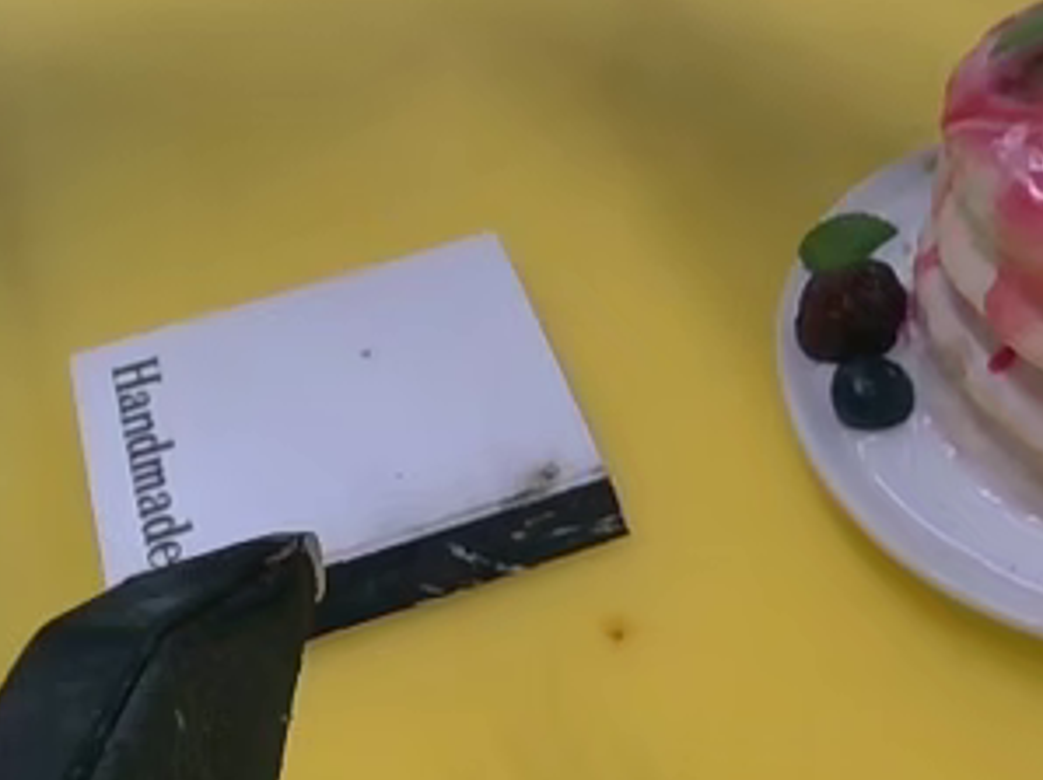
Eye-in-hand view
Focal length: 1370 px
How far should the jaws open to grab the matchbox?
Roughly 85 mm.
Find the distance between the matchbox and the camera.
Roughly 245 mm.
